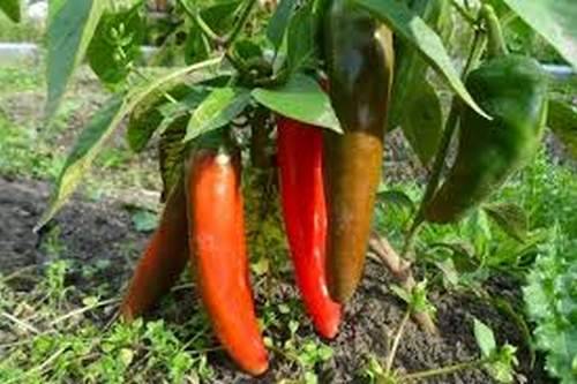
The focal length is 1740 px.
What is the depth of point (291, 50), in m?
1.093
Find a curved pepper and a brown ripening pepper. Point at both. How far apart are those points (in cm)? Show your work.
Curved pepper: pixel (223, 254), depth: about 112.8 cm
Brown ripening pepper: pixel (159, 258), depth: about 118.9 cm
Gap in the image plane: about 4.6 cm
Depth gap = 118.9 - 112.8 = 6.1 cm
Distance = sqrt(gap in the image plane^2 + depth gap^2) = sqrt(4.6^2 + 6.1^2) = 7.6 cm
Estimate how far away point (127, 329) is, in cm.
117.7
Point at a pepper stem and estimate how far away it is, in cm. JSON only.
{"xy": [494, 32], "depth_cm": 108.2}
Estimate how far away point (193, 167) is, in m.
1.131
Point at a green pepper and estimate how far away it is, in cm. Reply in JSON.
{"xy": [494, 136], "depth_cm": 106.7}
